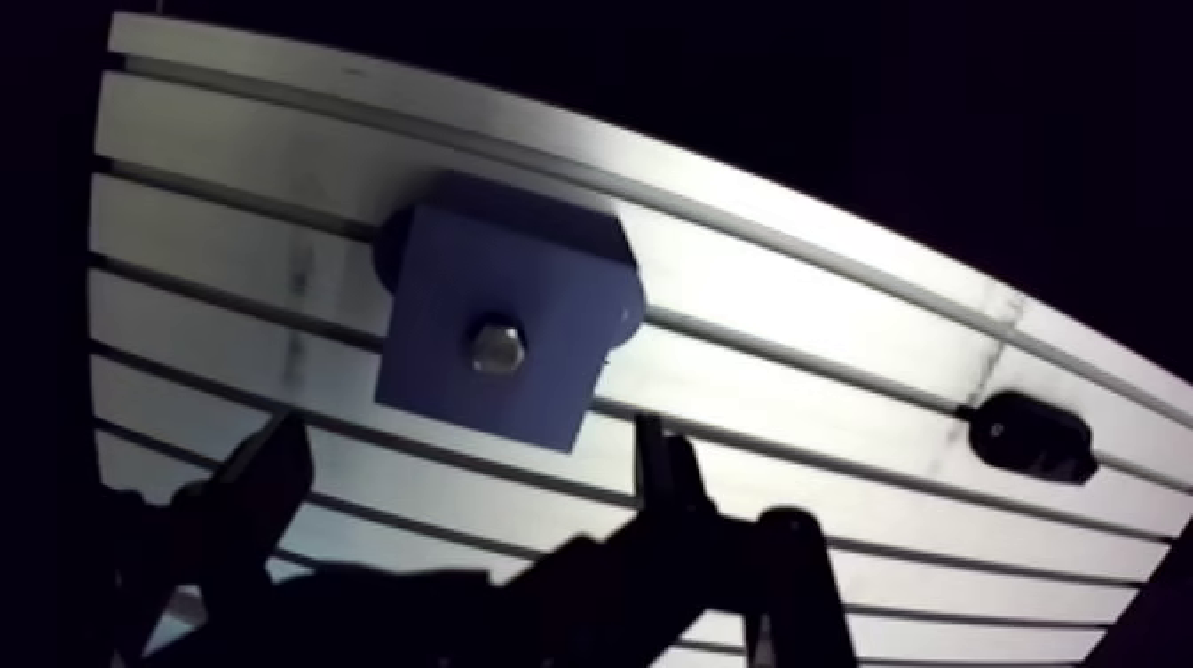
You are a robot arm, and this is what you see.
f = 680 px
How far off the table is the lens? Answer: 28.0 cm
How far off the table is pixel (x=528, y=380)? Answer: 7.0 cm
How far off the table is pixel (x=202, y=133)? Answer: 0.0 cm
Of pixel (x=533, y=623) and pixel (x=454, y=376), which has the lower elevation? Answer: Pixel (x=454, y=376)
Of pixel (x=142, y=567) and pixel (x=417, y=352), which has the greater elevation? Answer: Pixel (x=142, y=567)
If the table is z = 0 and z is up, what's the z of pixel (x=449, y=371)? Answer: 7.0 cm
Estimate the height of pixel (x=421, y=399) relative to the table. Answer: 7.0 cm
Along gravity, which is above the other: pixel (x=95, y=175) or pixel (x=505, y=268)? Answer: Pixel (x=505, y=268)
